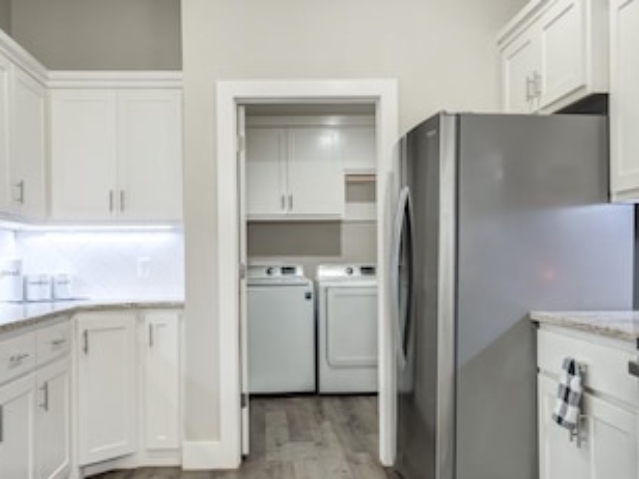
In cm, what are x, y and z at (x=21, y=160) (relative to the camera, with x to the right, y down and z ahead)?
(-153, -40, 330)

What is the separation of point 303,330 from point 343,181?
4.45ft

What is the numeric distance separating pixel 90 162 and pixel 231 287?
3.62ft

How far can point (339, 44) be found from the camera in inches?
141

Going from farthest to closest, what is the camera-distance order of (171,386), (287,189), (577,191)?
(287,189) > (171,386) > (577,191)

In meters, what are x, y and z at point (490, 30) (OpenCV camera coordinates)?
(0.92, -1.13, 3.66)

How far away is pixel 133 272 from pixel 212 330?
2.56ft

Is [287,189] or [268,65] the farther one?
[287,189]

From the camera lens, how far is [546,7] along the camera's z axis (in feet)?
9.87

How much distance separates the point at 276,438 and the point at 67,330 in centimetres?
161

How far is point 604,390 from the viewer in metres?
2.13

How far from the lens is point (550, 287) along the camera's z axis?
2636mm

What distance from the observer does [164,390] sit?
3.43m

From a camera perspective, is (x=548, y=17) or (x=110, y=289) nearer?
(x=548, y=17)

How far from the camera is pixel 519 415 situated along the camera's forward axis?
264cm

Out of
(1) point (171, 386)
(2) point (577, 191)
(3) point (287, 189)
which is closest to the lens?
(2) point (577, 191)

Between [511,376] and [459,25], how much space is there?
1.97 metres

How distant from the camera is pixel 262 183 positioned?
18.8 ft

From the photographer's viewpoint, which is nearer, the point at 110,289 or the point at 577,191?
the point at 577,191

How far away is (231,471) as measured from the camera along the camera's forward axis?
3.41 meters

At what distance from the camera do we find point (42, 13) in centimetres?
404

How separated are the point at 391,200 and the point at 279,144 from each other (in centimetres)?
246

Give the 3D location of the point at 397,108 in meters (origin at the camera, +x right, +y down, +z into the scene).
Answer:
(0.41, -0.70, 3.58)
